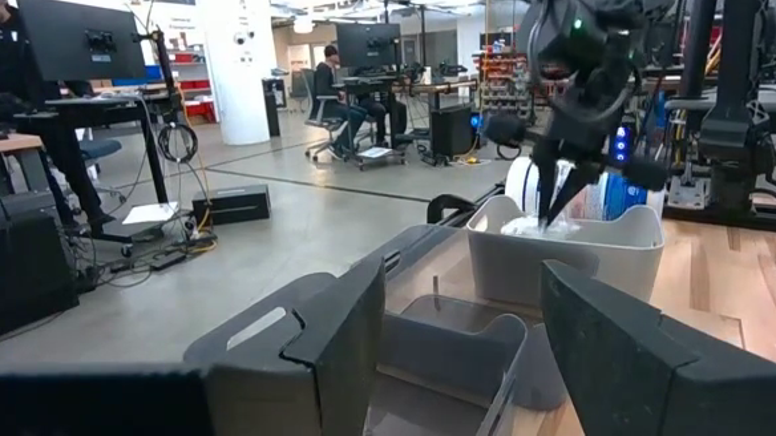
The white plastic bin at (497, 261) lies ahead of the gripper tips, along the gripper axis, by 9.4 in.
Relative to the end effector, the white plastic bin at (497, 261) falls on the right.
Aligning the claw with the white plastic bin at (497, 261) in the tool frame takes 2.1 in right and 4.8 in down.
